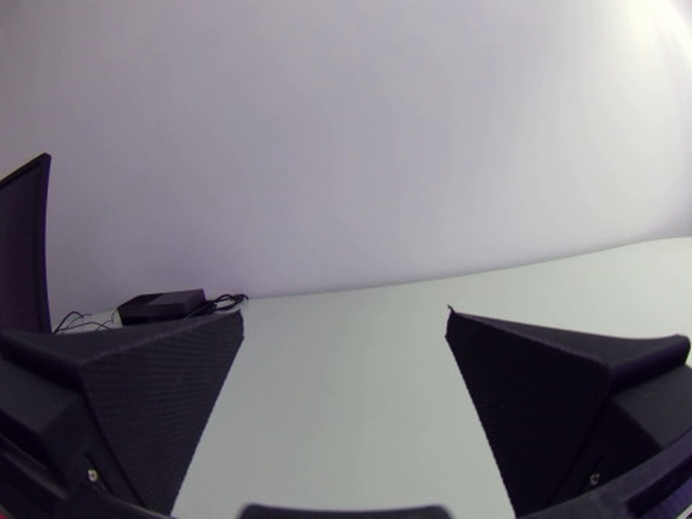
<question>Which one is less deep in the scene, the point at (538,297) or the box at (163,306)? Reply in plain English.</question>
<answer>The point at (538,297).</answer>
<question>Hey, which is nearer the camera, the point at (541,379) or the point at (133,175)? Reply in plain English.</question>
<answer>The point at (541,379) is the nearer one.</answer>
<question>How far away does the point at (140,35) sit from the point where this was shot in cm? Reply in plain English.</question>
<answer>The point at (140,35) sits about 66.1 cm away.</answer>
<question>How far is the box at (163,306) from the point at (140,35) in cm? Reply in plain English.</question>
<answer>79.7 cm</answer>
